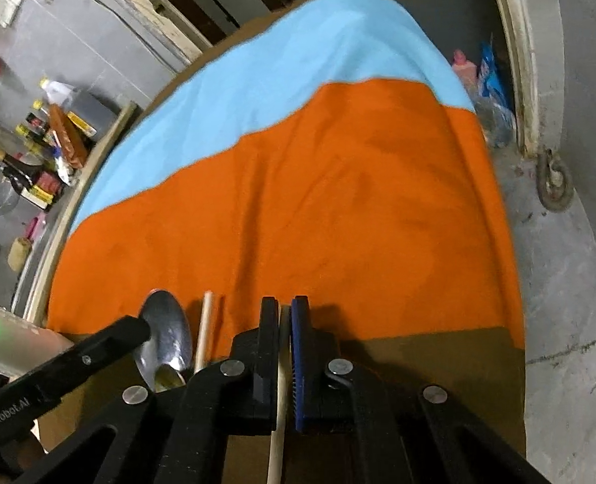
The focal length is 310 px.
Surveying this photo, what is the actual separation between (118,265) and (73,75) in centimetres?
71.4

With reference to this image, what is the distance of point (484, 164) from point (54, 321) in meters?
0.49

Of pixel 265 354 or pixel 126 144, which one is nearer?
pixel 265 354

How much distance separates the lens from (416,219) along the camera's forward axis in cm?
12.8

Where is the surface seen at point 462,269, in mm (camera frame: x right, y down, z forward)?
(66, 12, 113)

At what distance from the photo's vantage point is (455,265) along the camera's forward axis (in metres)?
0.11

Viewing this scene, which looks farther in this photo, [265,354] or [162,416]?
[265,354]

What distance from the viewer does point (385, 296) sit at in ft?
0.39

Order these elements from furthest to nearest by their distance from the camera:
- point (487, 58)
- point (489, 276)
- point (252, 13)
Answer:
point (252, 13), point (487, 58), point (489, 276)

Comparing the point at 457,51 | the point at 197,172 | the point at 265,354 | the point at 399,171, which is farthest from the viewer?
the point at 457,51

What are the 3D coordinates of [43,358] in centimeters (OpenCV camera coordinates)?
(-23.5, 11.4, 20.2)

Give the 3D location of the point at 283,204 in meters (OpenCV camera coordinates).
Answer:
(-0.008, -0.021, 0.170)

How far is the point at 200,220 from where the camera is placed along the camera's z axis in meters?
0.21

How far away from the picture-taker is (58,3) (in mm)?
386

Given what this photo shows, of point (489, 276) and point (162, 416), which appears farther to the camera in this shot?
point (489, 276)

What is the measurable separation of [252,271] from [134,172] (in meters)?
0.24

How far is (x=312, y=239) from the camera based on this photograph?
15.0 cm

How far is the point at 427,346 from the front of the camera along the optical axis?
0.334 feet

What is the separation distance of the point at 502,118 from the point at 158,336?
1.01 meters

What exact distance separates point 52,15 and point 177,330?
82.3 centimetres

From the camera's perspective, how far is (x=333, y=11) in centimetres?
21.6

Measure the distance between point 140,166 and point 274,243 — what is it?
23.6 cm

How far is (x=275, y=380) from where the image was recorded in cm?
7.7
